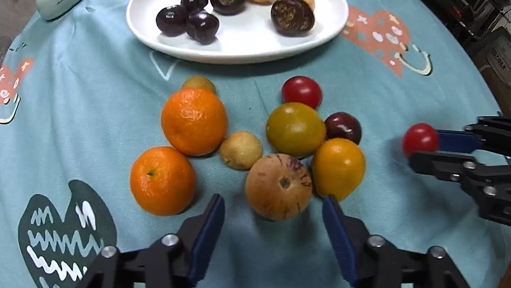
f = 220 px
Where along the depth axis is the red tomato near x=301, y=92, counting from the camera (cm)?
16.0 cm
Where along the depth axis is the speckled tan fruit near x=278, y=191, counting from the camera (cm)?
12.1 cm
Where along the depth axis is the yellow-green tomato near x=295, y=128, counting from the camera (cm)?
13.8 cm
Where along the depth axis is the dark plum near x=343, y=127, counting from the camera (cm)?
15.7 cm
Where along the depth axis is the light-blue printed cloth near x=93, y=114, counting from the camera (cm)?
15.0 cm
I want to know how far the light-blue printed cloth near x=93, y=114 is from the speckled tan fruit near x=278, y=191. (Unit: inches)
6.9 in
